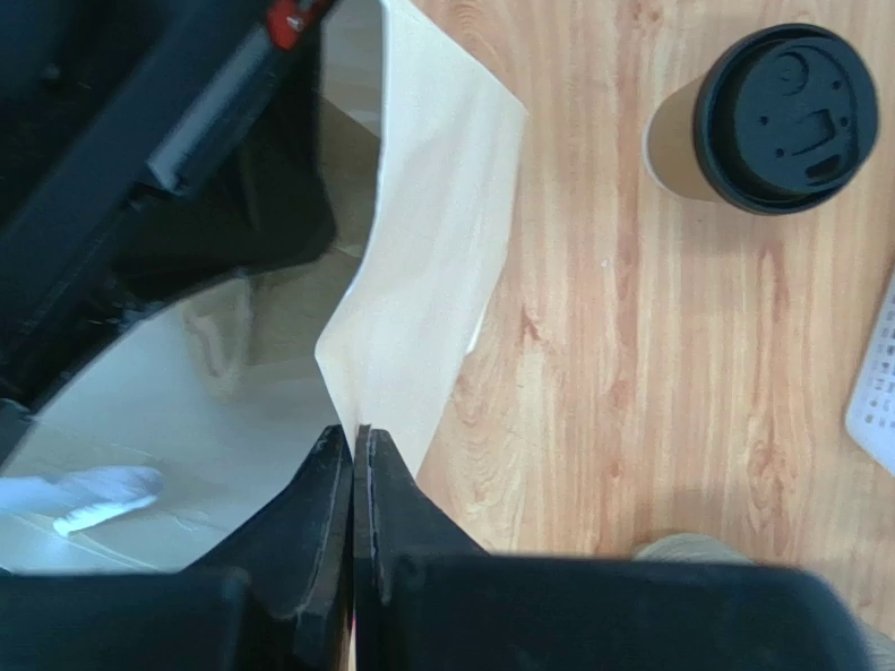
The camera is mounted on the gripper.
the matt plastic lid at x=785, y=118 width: 8 cm.
